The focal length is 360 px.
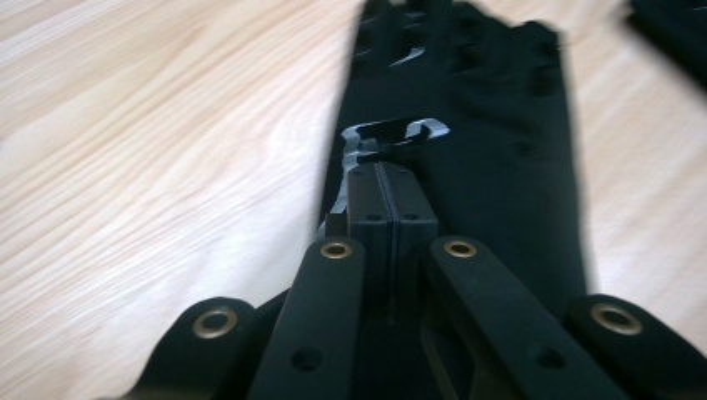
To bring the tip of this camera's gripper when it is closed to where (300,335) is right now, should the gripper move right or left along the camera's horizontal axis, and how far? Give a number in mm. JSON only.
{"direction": "left", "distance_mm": 18}

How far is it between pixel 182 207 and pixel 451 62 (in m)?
0.131

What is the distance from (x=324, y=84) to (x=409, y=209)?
97 millimetres

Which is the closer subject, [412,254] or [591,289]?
[412,254]

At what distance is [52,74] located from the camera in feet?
0.547

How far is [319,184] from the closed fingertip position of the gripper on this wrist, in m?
0.040

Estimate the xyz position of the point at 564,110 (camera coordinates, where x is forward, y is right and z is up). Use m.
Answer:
(0.152, 0.089, 0.038)

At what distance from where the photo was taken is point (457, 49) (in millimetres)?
166

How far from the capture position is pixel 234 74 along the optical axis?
16.6 cm

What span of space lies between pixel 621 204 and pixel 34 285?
22.2cm

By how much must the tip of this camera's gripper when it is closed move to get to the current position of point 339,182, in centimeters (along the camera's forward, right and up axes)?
(2.5, -1.5, 0.9)

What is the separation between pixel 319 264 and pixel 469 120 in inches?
4.15

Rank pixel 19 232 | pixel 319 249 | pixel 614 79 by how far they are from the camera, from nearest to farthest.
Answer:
pixel 319 249 < pixel 19 232 < pixel 614 79

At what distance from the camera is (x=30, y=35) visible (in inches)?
6.92

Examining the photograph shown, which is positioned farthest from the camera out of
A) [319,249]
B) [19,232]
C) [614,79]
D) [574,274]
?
[614,79]

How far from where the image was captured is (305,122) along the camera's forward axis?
6.13 inches

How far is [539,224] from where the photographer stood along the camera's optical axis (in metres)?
0.126

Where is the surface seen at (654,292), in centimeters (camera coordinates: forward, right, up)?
(12.8, 10.7, -3.3)

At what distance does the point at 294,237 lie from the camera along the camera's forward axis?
136 mm

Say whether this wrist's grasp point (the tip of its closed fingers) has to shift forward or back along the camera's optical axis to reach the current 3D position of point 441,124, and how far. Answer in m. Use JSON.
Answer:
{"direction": "forward", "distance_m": 0.037}

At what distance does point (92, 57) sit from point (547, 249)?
0.213 metres

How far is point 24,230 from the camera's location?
0.137 meters

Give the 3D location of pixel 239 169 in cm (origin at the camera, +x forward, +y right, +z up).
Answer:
(14.7, -4.7, 1.3)

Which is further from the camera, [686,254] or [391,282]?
[686,254]

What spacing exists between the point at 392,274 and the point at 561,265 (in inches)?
2.59

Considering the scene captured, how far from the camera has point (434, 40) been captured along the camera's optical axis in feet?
0.548
